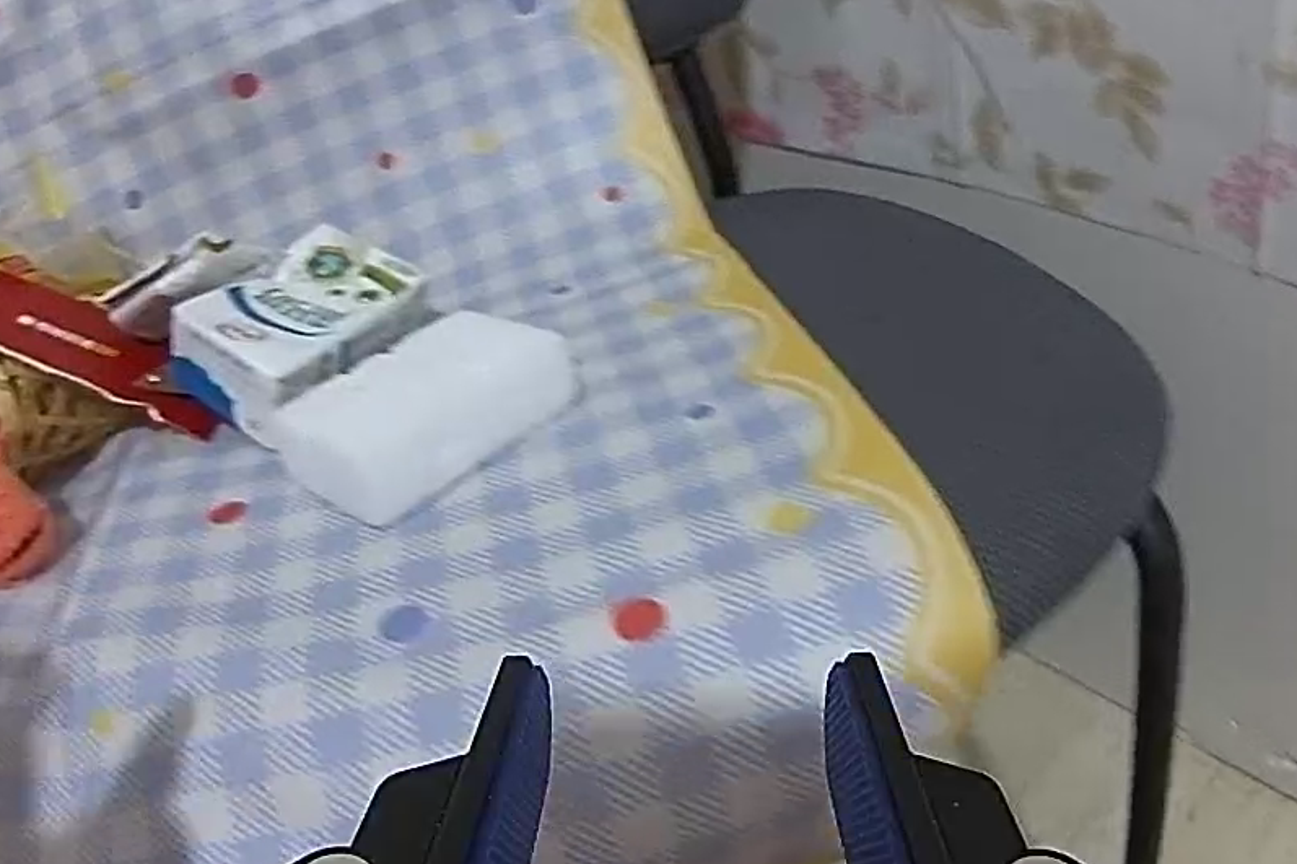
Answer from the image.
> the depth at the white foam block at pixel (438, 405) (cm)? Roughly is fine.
35cm.
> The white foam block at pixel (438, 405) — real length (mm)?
108mm.
